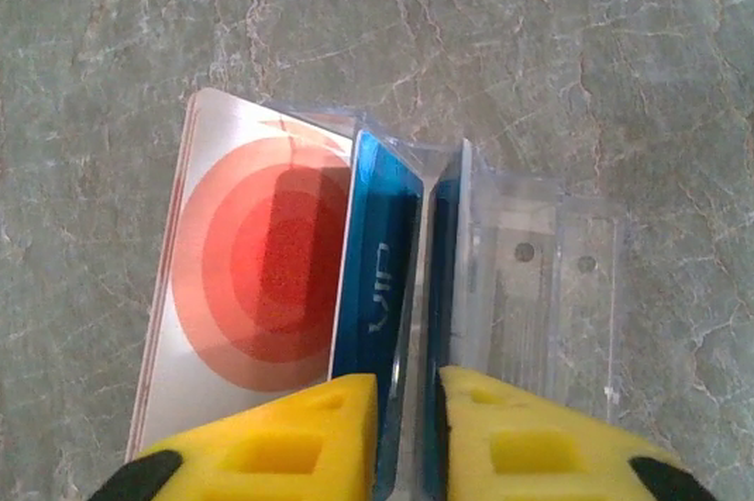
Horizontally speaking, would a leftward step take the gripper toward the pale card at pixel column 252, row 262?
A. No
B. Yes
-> B. Yes
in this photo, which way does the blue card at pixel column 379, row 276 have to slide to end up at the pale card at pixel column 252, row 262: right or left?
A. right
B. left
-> B. left
